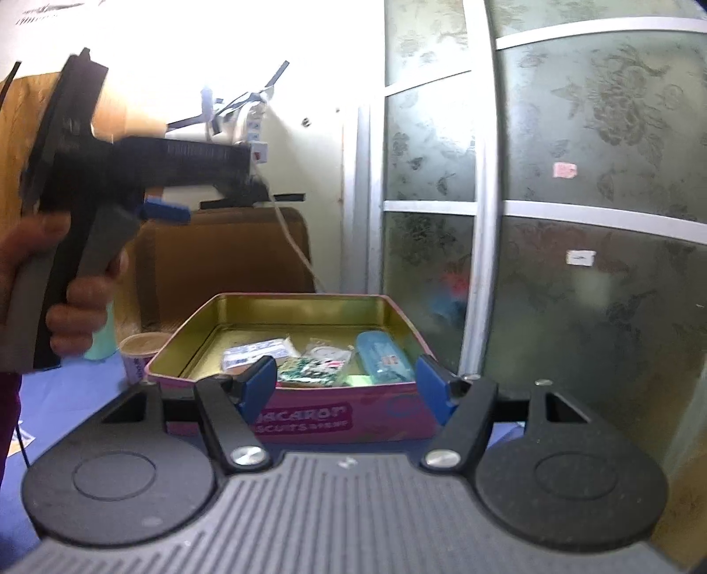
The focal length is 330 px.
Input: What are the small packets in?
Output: Tin
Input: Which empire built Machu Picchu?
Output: The Inca Empire
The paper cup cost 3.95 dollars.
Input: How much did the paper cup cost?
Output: The paper cup cost 3.95 dollars.
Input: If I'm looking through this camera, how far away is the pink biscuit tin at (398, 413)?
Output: approx. 0.287m
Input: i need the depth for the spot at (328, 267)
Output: approx. 0.772m
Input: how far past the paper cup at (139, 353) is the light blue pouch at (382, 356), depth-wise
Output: approx. 0.085m
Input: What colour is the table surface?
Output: The table surface is blue.
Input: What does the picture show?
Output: An open tin holding a few small packets sits on a table in front of a gripper, with a hand holding a dark device on the left and frosted glass panels on the right.
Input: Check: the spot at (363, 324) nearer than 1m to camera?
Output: yep
